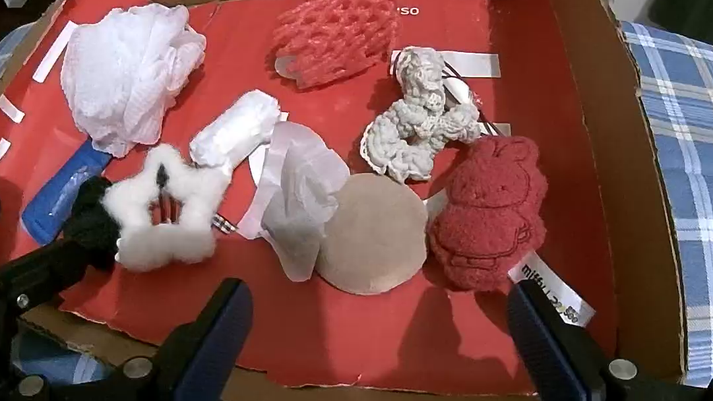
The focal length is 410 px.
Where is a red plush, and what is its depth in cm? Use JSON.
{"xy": [489, 212], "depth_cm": 14.6}
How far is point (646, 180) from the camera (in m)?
0.11
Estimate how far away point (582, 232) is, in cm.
14.5
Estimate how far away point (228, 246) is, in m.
0.18
